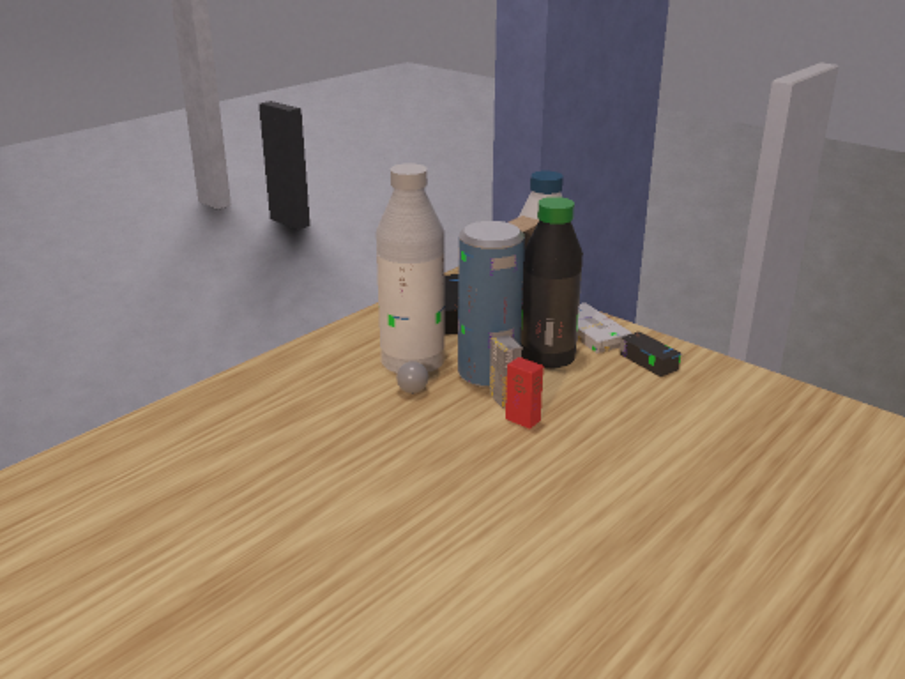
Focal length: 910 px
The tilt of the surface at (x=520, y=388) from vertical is 0°.
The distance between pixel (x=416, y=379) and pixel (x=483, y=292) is 91 millimeters.
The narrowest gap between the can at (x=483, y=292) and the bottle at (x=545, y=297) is 15 millimeters.
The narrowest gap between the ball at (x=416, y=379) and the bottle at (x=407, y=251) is 15 millimeters.
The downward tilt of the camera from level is 28°.
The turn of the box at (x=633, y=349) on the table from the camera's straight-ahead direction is 35°.
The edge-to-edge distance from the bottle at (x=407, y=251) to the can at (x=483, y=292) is 18 millimeters.
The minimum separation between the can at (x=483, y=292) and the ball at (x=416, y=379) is 30 millimeters.
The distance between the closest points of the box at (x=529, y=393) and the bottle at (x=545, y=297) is 77 millimeters.
